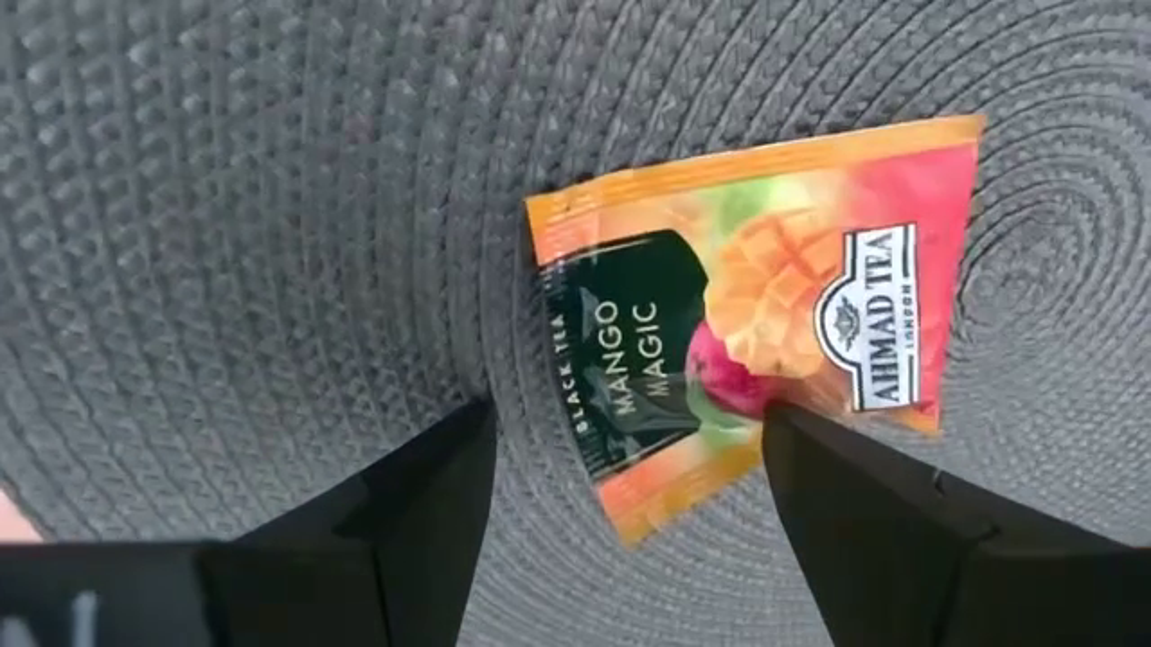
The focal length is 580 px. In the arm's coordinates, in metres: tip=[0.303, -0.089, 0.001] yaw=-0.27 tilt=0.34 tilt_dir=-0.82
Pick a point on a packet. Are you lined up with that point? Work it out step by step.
Packet: at (749, 268)
Spot straight below the gripper: (634, 430)
Gap right in the image ~ 0.019 m
Gap up in the image ~ 0.031 m
Image right, in the arm's axes = (cos(yaw), sin(yaw)) = (cos(-0.27), sin(-0.27)) = (0.964, -0.267)
Image up, in the arm's axes = (-sin(yaw), cos(yaw)) = (0.267, 0.964)
Move = gap right * image right + gap up * image up = 0.019 * (0.964, -0.267) + 0.031 * (0.267, 0.964) = (0.027, 0.025) m
Target = tip + move = (0.303, -0.089) + (0.027, 0.025) = (0.330, -0.064) m
Length of the move = sqrt(0.027**2 + 0.025**2) = 0.037 m
Lined up (within 0.02 m)? 0.037 >= 0.02, so no
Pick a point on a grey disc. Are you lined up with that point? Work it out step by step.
Grey disc: at (277, 155)
Spot straight below the gripper: (634, 430)
Gap right in the image ~ -0.050 m
Gap up in the image ~ 0.053 m
Image right, in the arm's axes = (cos(yaw), sin(yaw)) = (cos(-0.27), sin(-0.27)) = (0.964, -0.267)
Image up, in the arm's axes = (-sin(yaw), cos(yaw)) = (0.267, 0.964)
Move = gap right * image right + gap up * image up = -0.050 * (0.964, -0.267) + 0.053 * (0.267, 0.964) = (-0.034, 0.064) m
Target = tip + move = (0.303, -0.089) + (-0.034, 0.064) = (0.269, -0.025) m
Length of the move = sqrt((-0.034)**2 + 0.064**2) = 0.072 m
Lined up (within 0.02 m)? 0.072 >= 0.02, so no
